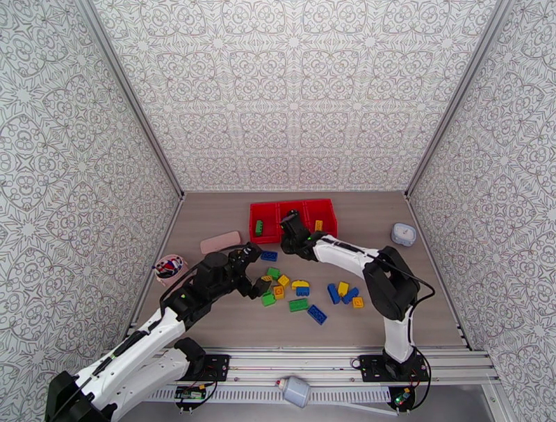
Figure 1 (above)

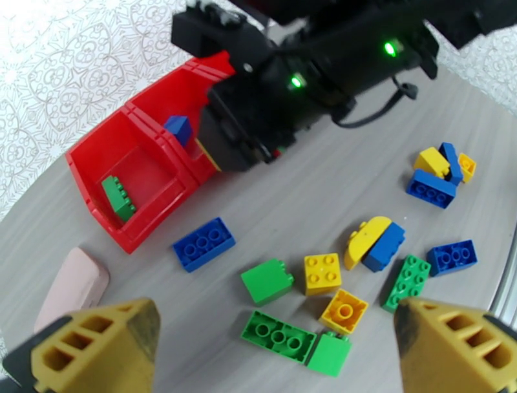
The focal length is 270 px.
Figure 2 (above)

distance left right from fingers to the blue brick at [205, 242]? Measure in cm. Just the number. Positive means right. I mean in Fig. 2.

-7.4

